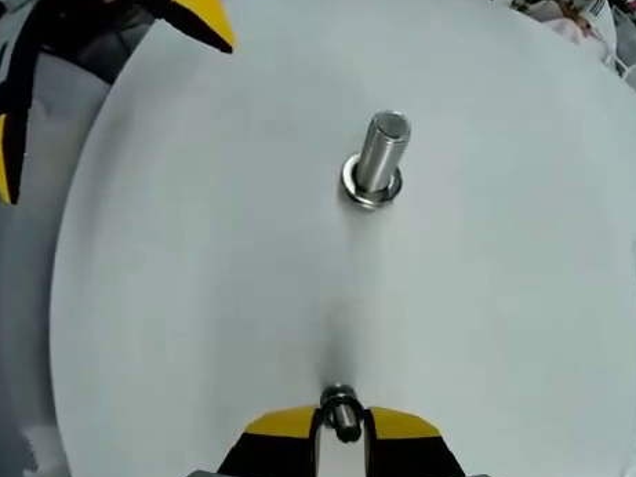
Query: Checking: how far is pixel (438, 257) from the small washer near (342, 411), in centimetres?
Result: 10.8 centimetres.
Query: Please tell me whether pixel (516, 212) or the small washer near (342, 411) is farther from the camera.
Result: Pixel (516, 212).
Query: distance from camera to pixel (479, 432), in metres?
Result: 0.135 metres.
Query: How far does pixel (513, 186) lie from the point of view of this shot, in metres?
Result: 0.188 metres.
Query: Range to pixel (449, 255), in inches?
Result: 6.7 inches.
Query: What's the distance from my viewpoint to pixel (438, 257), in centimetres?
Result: 16.9 centimetres.
